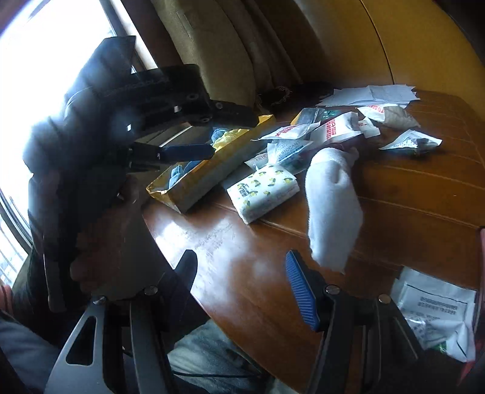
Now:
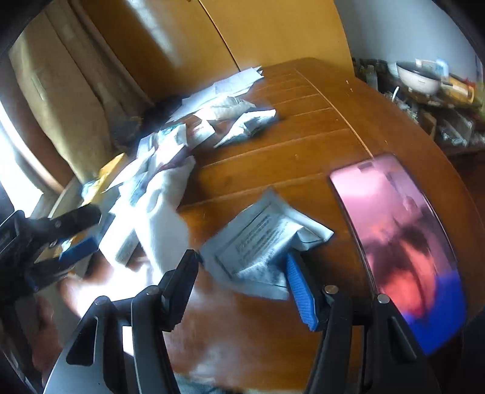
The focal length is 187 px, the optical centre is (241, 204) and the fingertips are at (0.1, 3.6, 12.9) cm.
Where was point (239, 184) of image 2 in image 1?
[404, 197]
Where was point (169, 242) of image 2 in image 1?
[340, 226]
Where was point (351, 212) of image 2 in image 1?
out of view
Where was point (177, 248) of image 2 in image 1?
[344, 238]
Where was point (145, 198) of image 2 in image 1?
[323, 166]
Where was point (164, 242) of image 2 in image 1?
[337, 224]
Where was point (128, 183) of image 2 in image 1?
[284, 144]
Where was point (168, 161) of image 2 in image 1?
[338, 141]
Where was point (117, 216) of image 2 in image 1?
[261, 170]
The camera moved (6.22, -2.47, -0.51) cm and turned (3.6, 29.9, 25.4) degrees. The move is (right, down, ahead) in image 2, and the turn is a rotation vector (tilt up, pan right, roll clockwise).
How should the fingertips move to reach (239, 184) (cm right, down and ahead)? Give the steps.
Match in image 1: (404, 197)
Lens distortion: too large to triangulate
Depth by eye ~ 19.4 cm
Right of the camera = (x - centre x) * depth / focal length = (239 - 241) * 19.4 / 187 = -0.2 cm
Down from the camera = (y - centre y) * depth / focal length = (184 - 204) * 19.4 / 187 = -2.1 cm
From the fingertips = (right, down, depth) - fingertips = (-0.2, -2.1, 19.4) - (0.1, 3.6, 12.9) = (-0.3, -5.7, 6.5) cm
Between the fingers? no
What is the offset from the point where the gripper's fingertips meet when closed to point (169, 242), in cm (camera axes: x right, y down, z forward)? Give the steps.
Match in image 1: (340, 226)
Lens distortion: too large to triangulate
Depth by eye ~ 13.6 cm
Right of the camera ~ -5.6 cm
Down from the camera ~ 3.0 cm
From the fingertips = (right, down, depth) - fingertips = (-5.6, 3.0, 13.6) - (0.1, 3.6, 12.9) = (-5.7, -0.6, 0.7) cm
Between the fingers? no
